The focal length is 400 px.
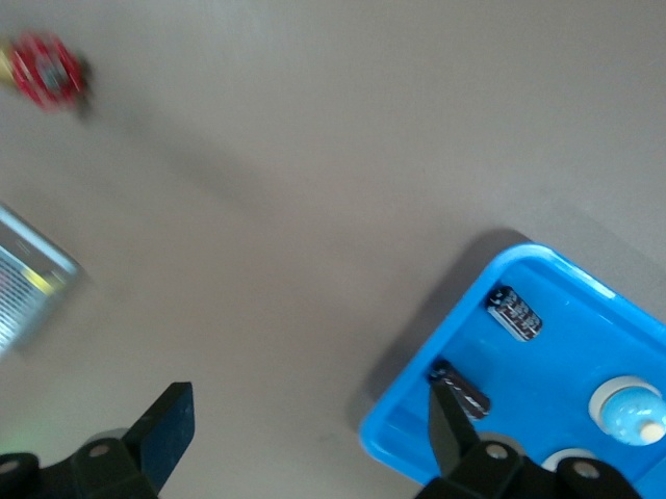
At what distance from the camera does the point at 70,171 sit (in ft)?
1.175

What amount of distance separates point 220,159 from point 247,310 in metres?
0.145

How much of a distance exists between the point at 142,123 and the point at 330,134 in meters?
0.162

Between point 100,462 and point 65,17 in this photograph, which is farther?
point 65,17

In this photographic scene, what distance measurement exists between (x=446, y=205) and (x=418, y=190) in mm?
29

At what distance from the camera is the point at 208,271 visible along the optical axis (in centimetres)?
38.3

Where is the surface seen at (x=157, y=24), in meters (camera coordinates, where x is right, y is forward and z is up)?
(-0.144, 0.322, 0.185)

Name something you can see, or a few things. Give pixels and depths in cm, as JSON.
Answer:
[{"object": "capacitors", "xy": [514, 312], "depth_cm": 35.3}]

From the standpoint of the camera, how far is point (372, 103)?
0.336 metres

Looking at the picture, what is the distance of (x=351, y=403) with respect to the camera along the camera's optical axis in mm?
424

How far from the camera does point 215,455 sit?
44.7 cm

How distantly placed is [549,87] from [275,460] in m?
0.456

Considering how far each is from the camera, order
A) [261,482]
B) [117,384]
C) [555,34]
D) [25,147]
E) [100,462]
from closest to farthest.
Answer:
[100,462], [555,34], [25,147], [117,384], [261,482]

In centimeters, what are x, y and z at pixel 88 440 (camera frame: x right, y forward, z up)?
(-27.5, 44.5, -20.8)

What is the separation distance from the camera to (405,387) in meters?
0.375

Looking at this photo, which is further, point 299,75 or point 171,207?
point 171,207

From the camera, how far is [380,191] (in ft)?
1.174

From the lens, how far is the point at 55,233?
1.233 ft
